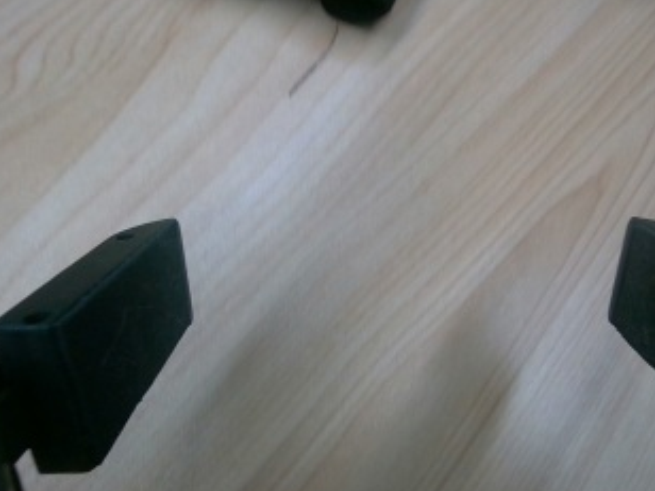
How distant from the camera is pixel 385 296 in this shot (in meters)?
0.124

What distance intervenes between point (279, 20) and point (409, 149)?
6.6cm

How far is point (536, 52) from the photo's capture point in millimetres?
159

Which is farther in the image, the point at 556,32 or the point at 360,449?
the point at 556,32

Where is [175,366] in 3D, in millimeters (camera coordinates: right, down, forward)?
(-37, 30, 118)

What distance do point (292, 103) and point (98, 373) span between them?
104mm

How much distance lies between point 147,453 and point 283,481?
0.106 ft

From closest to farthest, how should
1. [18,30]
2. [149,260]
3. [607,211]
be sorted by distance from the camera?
[149,260]
[607,211]
[18,30]

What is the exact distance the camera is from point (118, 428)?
7.3 cm

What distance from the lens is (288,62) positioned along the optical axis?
0.154 m

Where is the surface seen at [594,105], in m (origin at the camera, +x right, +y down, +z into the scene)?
(0.092, -0.048, 0.151)

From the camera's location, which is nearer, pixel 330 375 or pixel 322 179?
pixel 330 375

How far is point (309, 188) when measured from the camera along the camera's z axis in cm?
13.6

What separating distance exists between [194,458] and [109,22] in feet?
0.456

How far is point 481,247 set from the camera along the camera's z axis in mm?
130

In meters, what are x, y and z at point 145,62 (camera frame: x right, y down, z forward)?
(-0.058, -0.058, 0.153)

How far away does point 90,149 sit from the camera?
0.460 feet

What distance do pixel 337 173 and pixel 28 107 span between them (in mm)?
94

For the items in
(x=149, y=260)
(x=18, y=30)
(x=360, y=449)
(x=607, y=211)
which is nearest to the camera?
(x=149, y=260)

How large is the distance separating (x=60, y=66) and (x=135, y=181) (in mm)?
50

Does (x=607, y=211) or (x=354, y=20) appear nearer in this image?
(x=607, y=211)

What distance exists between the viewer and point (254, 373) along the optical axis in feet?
0.384

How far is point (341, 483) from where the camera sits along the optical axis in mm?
108
